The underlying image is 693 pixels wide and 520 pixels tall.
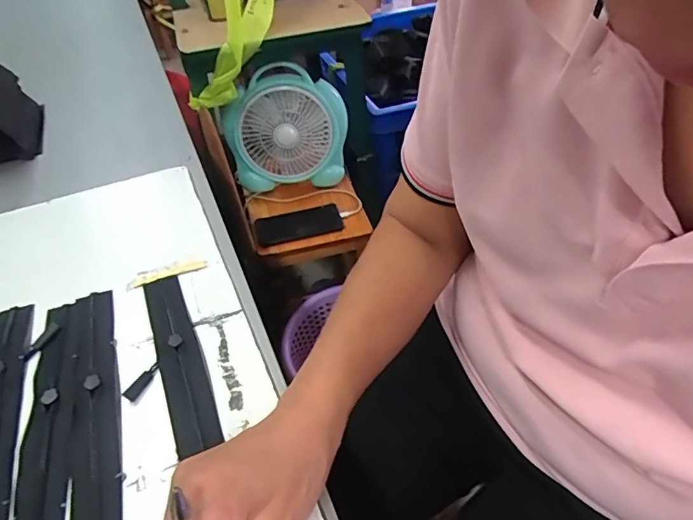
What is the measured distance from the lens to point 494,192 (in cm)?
30.3

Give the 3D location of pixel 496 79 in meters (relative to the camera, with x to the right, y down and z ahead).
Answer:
(0.081, -0.097, 0.269)

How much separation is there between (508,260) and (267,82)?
742mm

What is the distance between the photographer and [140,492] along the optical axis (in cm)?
31.4

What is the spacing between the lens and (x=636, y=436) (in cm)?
29.2

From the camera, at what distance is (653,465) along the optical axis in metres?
0.288

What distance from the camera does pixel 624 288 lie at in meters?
0.256

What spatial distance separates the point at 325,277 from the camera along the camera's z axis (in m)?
1.425

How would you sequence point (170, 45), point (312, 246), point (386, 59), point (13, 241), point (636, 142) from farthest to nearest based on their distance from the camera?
1. point (170, 45)
2. point (386, 59)
3. point (312, 246)
4. point (13, 241)
5. point (636, 142)

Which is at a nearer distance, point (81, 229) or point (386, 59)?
point (81, 229)

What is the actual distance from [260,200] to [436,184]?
71.1 centimetres

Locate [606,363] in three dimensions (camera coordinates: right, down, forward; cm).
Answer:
(15.3, 6.1, 29.3)

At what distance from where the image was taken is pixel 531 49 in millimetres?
249

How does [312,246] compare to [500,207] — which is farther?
[312,246]

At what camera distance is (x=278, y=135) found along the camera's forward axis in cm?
96.2

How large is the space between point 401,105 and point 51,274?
0.881m

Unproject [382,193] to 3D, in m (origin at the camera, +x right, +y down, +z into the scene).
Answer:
(0.087, -0.160, 1.207)

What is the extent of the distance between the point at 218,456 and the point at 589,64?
253 millimetres

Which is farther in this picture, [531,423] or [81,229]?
[81,229]

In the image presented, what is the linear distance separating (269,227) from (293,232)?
0.047 m

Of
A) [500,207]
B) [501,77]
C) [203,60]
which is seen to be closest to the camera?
[501,77]

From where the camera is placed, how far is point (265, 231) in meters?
0.968

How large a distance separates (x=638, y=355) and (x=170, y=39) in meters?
2.734
